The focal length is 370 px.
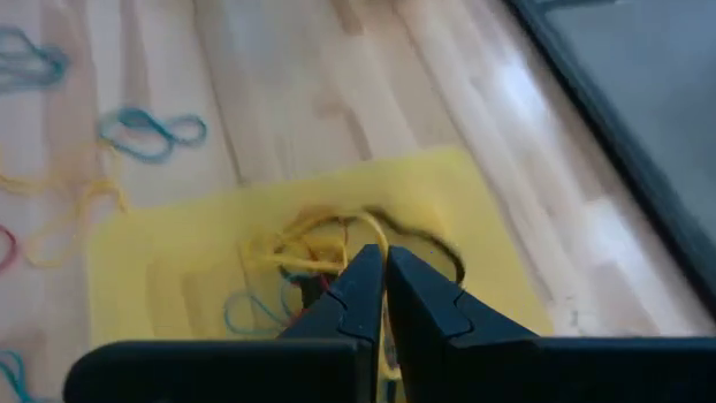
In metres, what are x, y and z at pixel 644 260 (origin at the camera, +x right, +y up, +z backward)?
(0.256, -0.053, -0.333)

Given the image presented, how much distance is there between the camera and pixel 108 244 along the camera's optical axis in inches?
10.91

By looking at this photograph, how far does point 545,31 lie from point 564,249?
10.23 inches

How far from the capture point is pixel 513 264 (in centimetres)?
31.4

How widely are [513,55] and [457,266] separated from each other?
0.26m

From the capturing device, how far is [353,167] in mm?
332

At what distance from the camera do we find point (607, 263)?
0.33m

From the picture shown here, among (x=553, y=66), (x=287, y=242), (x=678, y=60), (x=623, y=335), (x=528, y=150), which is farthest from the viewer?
(x=678, y=60)

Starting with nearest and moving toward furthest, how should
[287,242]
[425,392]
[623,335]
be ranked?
[425,392]
[287,242]
[623,335]

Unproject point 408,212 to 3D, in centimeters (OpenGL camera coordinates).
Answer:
(4.3, -0.9, -31.9)

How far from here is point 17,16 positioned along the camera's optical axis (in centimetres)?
34.8

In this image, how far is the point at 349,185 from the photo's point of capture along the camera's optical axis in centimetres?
32.4

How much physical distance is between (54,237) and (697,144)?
0.63 meters

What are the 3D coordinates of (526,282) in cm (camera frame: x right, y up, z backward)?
(14.0, -6.7, -30.9)

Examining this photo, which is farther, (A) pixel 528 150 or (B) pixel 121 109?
(A) pixel 528 150

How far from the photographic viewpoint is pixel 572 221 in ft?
1.11

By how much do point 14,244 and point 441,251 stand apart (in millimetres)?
321

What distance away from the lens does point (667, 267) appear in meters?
0.33

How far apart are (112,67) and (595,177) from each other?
1.540 ft

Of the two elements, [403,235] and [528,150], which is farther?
[528,150]

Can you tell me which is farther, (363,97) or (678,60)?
(678,60)

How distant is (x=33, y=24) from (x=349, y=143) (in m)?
0.32

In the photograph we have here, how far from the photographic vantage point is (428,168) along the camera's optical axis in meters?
0.34
